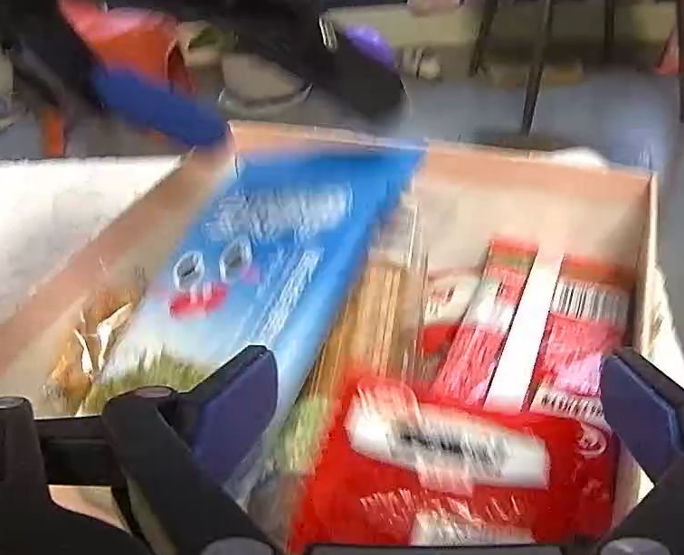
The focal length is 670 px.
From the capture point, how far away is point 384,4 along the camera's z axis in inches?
75.35

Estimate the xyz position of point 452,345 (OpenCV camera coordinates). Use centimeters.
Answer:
(3.6, 2.3, 21.8)

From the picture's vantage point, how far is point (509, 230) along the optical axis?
0.274 metres

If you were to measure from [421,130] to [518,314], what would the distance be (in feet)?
4.779

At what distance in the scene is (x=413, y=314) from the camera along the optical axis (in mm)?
230

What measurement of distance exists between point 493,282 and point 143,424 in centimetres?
18.2

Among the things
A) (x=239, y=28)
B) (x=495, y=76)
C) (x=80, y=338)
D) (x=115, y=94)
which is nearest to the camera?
(x=239, y=28)

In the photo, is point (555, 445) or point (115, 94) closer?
point (555, 445)

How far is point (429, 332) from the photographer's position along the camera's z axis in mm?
234

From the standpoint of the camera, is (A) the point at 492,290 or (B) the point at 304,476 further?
(A) the point at 492,290

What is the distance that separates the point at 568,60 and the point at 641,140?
1.617 ft

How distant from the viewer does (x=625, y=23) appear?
1.839m

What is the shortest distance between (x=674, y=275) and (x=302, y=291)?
3.485 ft

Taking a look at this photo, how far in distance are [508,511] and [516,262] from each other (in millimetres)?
124

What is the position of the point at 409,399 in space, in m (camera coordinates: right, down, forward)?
(0.019, 0.035, 0.193)

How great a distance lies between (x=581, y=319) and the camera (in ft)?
0.748

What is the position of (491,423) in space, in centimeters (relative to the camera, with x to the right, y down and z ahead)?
(4.2, 4.2, 18.6)

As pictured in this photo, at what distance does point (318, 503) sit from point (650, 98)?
5.915ft

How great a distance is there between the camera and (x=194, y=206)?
0.290m

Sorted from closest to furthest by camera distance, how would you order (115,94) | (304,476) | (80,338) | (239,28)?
(239,28), (304,476), (115,94), (80,338)

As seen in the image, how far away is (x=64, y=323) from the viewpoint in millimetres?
231

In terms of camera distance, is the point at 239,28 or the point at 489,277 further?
the point at 489,277

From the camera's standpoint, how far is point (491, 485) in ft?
0.550
